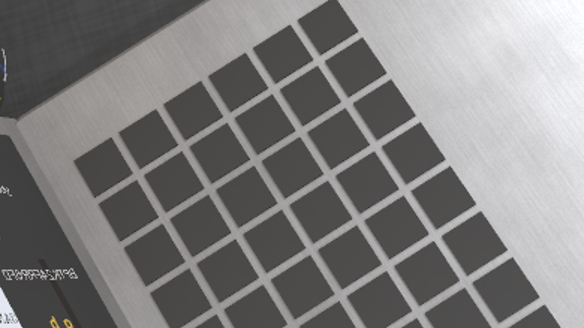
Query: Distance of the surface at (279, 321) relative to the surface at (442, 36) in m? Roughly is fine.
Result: ~0.12 meters
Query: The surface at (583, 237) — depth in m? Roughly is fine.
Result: ~0.51 meters
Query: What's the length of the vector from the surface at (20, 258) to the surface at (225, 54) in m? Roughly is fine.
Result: ~0.11 meters
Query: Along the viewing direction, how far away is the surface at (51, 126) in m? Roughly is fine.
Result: ~0.55 meters
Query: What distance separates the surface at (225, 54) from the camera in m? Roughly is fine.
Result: ~0.54 meters
